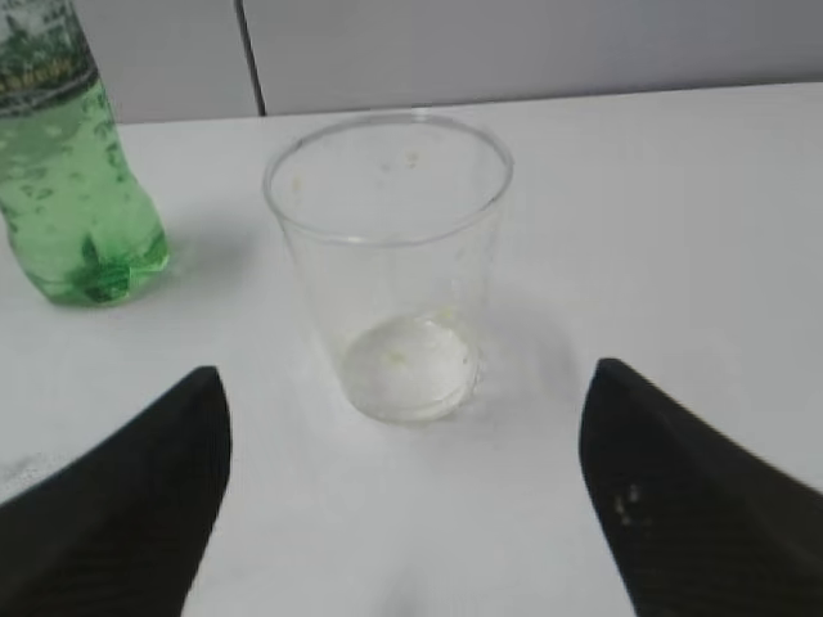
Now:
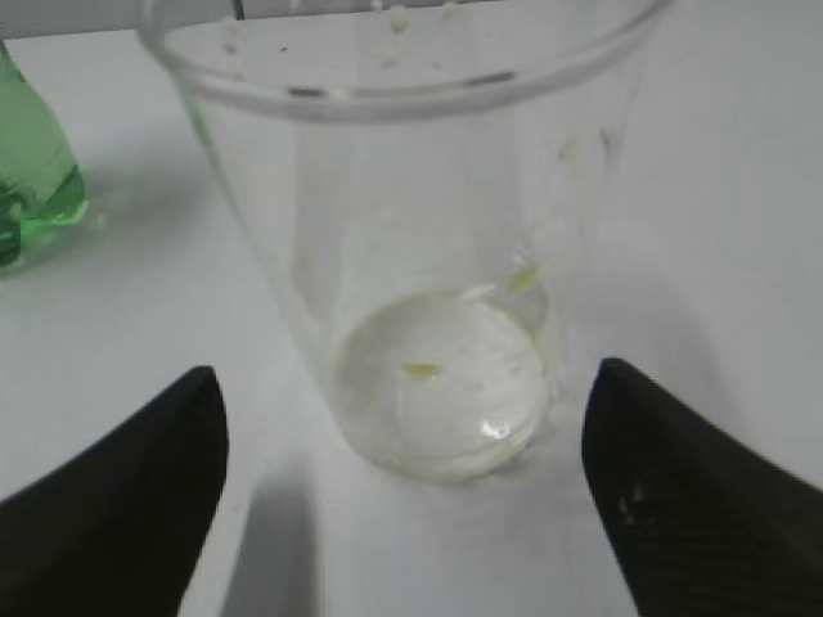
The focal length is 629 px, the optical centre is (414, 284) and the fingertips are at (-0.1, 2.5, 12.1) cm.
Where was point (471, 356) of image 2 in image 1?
[425, 350]
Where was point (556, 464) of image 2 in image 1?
[475, 415]
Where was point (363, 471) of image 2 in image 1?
[361, 417]
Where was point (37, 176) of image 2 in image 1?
[140, 240]
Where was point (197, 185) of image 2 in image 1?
[247, 242]
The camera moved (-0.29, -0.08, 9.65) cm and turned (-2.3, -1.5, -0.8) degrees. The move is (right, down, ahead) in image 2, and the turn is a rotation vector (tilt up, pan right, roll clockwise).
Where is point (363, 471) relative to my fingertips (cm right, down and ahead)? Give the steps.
Match in image 1: (361, 417)
Lens distortion: small
Corrected for the turn = (361, 417) rotated by (2.3, 1.5, 0.8) degrees = (376, 390)
Shift in y = 390 - 471 = -81 px
Pixels from centre = 390 - 284 = 106 px
Depth = (focal length * move down - pixels from centre * move ahead) / shift = (629 * (-0.08) - 106 * 9.65) / (-81) = (-50.32 - 1022.9) / (-81) = -1073.22 / (-81) = 13.2 cm
Right of the camera = (x - centre x) * depth / focal length = (363 - 414) * 13.2 / 629 = -1.1 cm
Down from the camera = (y - centre y) * depth / focal length = (471 - 284) * 13.2 / 629 = 3.9 cm
Offset = (right, down, depth) - fingertips = (-1.1, 3.9, 13.2) - (-0.1, 2.5, 12.1) = (-1.0, 1.4, 1.1) cm
Between the fingers? maybe
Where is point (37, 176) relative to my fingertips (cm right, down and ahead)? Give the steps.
Match in image 1: (140, 240)
Lens distortion: small
Corrected for the turn = (140, 240) rotated by (2.3, 1.5, 0.8) degrees = (159, 211)
Shift in x = 159 - 37 = 122 px
Pixels from centre = 159 - 414 = -255 px
Depth = (focal length * move right - pixels from centre * move ahead) / shift = (629 * (-0.29) - (-255) * 9.65) / 122 = (-182.41 - (-2460.75)) / 122 = 2278.34 / 122 = 18.7 cm
Right of the camera = (x - centre x) * depth / focal length = (37 - 414) * 18.7 / 629 = -11.2 cm
Down from the camera = (y - centre y) * depth / focal length = (176 - 284) * 18.7 / 629 = -3.2 cm
Offset = (right, down, depth) - fingertips = (-11.2, -3.2, 18.7) - (-0.1, 2.5, 12.1) = (-11.1, -5.7, 6.6) cm
Between the fingers? no
